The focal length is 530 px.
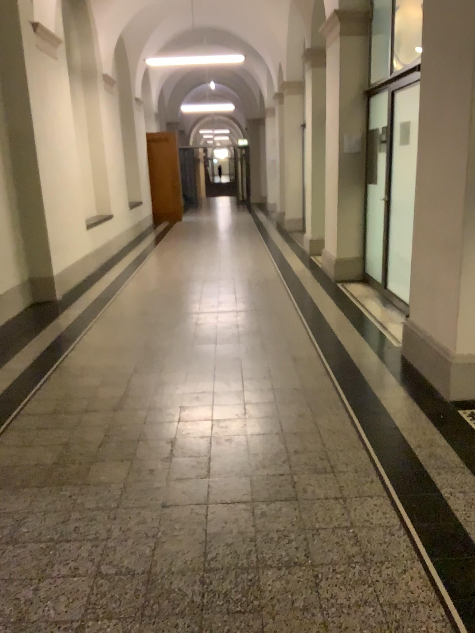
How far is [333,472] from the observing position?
256 cm

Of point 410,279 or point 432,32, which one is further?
point 410,279

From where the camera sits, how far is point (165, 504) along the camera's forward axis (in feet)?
7.77

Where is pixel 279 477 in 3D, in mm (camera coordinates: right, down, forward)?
(197, 781, 2543)

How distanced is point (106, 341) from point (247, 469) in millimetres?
2420

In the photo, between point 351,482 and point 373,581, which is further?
point 351,482

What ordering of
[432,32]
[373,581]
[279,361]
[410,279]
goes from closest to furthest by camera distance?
[373,581] < [432,32] < [410,279] < [279,361]

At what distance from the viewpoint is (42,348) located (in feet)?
14.6

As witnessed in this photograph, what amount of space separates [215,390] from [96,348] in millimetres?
1413

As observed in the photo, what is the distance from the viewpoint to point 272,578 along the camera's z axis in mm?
1919

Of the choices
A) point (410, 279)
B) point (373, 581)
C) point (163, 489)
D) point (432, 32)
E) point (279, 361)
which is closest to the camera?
point (373, 581)

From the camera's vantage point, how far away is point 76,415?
10.7ft

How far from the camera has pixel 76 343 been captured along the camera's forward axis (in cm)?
462

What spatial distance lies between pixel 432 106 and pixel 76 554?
10.0ft

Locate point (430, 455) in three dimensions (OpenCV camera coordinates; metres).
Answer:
(0.96, 0.70, 2.66)

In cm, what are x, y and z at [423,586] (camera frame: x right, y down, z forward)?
(65, 95, 186)

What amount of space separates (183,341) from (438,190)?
234cm

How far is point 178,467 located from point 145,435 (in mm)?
404

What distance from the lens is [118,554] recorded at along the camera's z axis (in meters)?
2.08

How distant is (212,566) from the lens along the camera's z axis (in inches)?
78.3

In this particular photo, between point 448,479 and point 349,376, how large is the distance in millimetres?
1325

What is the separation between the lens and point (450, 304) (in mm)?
3320

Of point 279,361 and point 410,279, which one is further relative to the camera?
point 279,361
